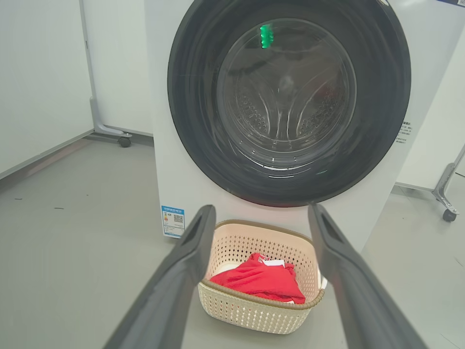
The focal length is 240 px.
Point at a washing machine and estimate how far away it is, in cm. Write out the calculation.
Location: (294, 81)
Edge pixels: (153, 125), (421, 125)
Span in the image = 421 - 153 = 268 px
Physical span ~ 58.1 cm
Depth = focal length * physical span / span in the image = 240 * 58.1 / 268 = 52.0 cm
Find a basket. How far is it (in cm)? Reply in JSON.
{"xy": [245, 238], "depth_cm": 64.1}
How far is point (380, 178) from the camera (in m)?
0.551
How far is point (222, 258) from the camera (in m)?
0.637
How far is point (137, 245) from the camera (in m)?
0.680
